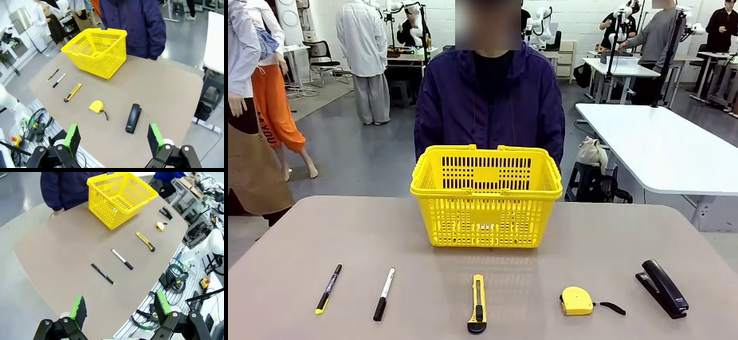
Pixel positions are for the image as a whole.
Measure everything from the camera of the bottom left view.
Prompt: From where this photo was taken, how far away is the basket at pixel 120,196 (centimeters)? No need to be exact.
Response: approximately 79 cm

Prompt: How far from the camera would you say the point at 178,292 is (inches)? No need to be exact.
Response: approximately 32 in

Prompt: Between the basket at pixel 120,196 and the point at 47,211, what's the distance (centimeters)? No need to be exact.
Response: approximately 132 cm

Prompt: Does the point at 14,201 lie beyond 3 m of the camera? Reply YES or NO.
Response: NO

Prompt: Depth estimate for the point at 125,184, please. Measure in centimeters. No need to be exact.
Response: approximately 73 cm

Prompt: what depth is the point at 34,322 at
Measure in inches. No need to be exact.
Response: approximately 41 in

